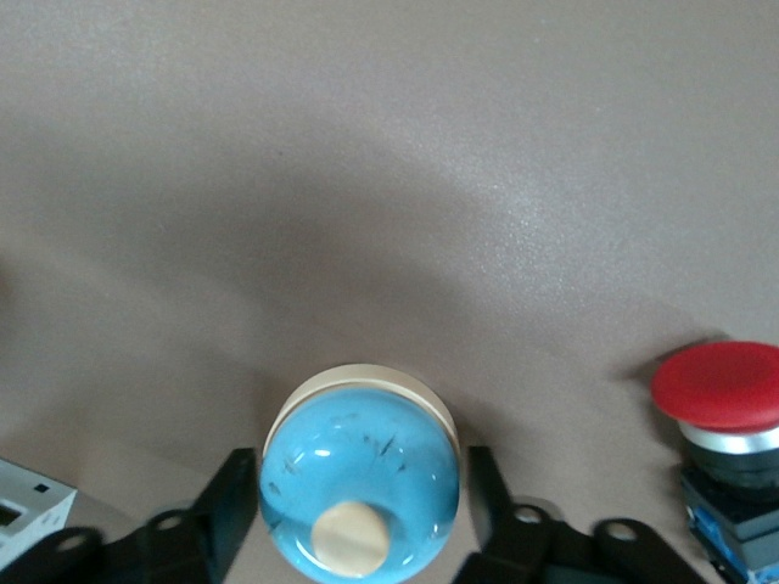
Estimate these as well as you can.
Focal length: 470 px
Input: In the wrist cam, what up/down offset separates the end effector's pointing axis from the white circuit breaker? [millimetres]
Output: Down by 6 millimetres
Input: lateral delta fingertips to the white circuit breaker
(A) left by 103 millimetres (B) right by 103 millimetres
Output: (A)
